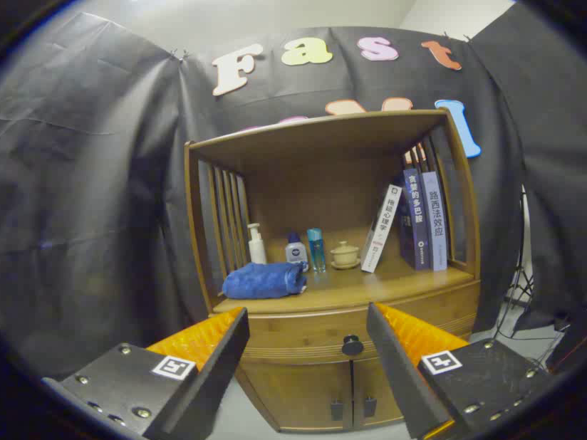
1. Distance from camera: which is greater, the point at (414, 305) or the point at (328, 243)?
the point at (328, 243)
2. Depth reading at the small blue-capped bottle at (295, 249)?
68.3 cm
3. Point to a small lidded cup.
(345, 254)
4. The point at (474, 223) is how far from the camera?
35.0 cm
